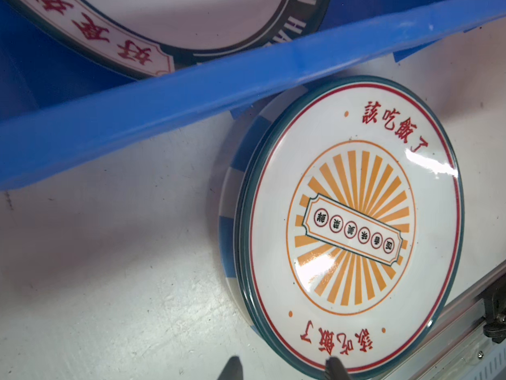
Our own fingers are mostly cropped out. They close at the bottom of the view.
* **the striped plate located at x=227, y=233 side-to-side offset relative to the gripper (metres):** left 0.032
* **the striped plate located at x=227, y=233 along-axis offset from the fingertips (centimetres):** 8.2
